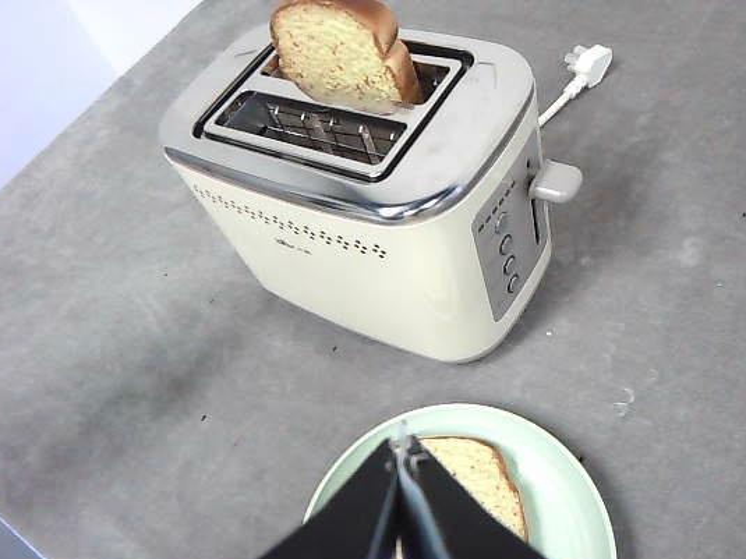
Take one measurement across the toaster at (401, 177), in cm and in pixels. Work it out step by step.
True span ~ 28.6 cm
Edges: (185, 89), (548, 237)
Span in the image = sqrt((548 - 185)**2 + (237 - 89)**2) = 392 px
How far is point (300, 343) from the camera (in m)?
0.547
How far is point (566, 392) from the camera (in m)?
0.458
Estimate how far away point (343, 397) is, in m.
0.505
